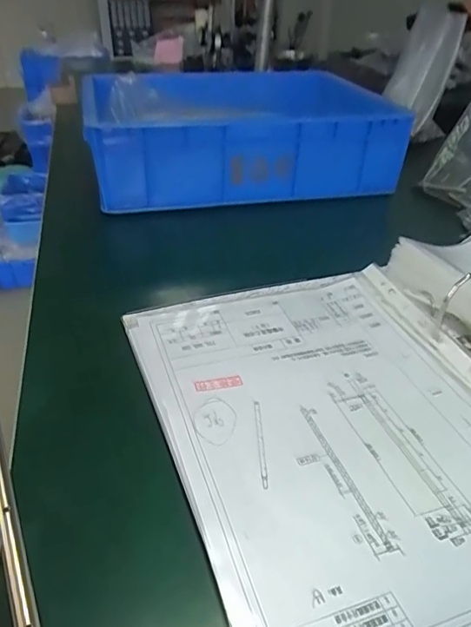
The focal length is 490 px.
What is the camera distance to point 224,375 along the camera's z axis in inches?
14.43

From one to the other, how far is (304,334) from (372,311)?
73mm

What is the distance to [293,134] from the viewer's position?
23.79 inches

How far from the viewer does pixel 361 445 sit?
0.318 metres

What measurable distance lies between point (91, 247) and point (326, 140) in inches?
12.30

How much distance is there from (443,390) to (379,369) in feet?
0.155

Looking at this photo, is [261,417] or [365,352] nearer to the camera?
[261,417]

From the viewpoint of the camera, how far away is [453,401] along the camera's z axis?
349 millimetres

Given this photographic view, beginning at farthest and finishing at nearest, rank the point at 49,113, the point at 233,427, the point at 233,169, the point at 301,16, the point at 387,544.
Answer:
the point at 49,113
the point at 301,16
the point at 233,169
the point at 233,427
the point at 387,544

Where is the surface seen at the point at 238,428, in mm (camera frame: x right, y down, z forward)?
(2, 76, 324)

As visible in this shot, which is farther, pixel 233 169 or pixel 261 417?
pixel 233 169

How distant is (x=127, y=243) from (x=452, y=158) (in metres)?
0.444

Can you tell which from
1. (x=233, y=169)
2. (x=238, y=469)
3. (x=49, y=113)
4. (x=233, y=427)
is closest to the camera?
(x=238, y=469)

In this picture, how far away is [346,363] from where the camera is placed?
383 millimetres

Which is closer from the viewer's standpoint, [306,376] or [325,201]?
[306,376]

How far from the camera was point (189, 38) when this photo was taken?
129.4cm

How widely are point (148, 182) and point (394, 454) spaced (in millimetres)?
414

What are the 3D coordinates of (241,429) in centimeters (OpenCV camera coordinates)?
(0.4, 7.7, 32.4)

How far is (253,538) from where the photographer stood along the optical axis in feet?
0.846

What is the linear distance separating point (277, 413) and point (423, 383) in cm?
11.5

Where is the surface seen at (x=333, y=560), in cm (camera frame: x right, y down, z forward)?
(5.0, 12.7, 25.3)

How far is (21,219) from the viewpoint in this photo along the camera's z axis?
1557 mm

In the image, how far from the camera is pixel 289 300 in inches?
17.78
